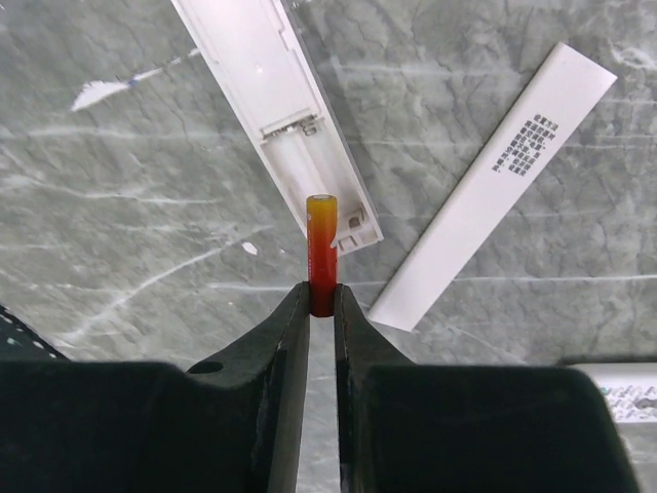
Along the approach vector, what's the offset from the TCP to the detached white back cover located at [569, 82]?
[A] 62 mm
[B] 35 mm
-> A
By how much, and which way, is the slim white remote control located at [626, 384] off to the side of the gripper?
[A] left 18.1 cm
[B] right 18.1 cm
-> B
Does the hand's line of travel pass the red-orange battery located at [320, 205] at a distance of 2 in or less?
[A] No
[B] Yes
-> B
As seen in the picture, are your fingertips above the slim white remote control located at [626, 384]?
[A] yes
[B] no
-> A
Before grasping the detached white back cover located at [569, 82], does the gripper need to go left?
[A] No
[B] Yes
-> A
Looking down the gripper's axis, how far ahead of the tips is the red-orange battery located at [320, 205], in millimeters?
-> 9 mm
